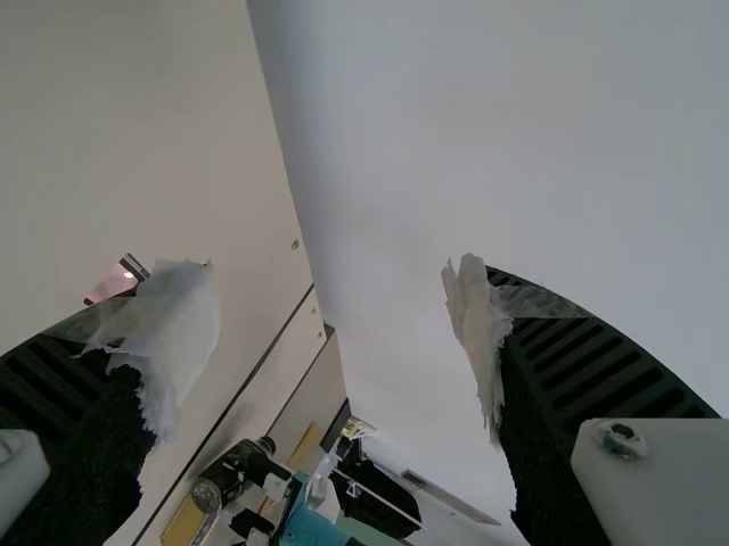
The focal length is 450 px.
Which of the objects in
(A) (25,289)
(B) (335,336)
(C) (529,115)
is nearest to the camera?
(A) (25,289)

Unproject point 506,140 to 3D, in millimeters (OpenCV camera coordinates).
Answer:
(129, -114, 402)

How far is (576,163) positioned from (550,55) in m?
0.10

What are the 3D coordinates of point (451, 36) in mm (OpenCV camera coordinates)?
(70, -183, 353)

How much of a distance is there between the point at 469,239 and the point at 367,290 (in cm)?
26.8

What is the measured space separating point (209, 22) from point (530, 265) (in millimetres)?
401

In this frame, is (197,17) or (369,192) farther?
(369,192)

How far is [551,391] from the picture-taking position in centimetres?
7.8

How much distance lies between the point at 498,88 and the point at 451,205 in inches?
6.24

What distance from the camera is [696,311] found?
431mm

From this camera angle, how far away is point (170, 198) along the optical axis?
1.269 ft

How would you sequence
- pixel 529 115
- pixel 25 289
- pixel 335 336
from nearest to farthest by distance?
pixel 25 289, pixel 529 115, pixel 335 336

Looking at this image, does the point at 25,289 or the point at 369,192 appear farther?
the point at 369,192

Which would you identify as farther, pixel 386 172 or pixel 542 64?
pixel 386 172

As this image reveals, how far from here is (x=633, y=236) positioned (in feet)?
1.33

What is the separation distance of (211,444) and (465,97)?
2.034ft

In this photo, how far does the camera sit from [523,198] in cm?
44.1

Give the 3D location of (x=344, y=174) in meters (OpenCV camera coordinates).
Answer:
(-0.025, -0.115, 0.561)

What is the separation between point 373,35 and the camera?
385 mm

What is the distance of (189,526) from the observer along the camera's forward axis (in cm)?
66.4

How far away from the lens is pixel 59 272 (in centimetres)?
32.2

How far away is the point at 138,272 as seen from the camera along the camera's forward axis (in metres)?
0.40

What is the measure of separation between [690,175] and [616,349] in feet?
1.11
